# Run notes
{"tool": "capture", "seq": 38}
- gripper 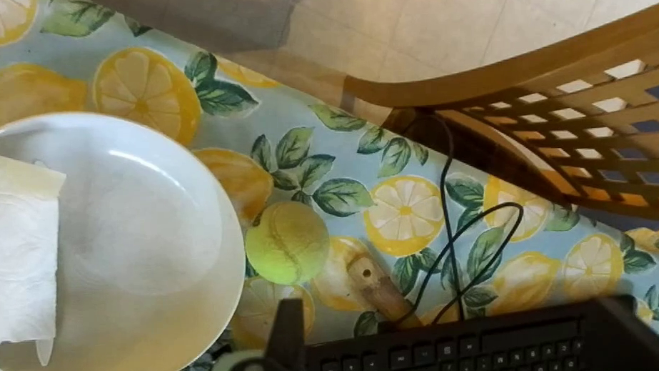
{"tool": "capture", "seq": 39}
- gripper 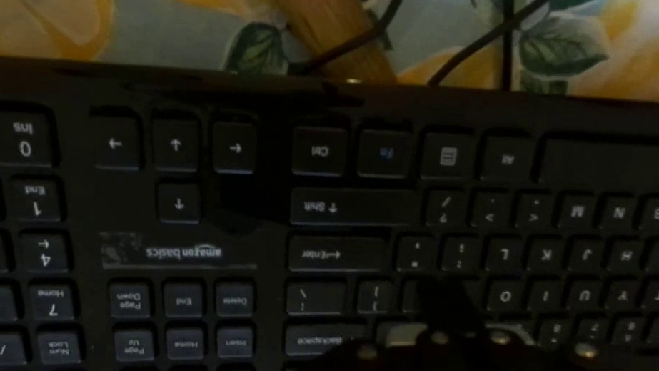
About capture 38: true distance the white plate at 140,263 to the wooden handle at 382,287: 21 cm
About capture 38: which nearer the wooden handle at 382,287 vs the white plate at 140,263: the white plate
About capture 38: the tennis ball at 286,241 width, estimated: 7 cm
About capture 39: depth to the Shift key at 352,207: 20 cm
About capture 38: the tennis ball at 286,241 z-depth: 45 cm
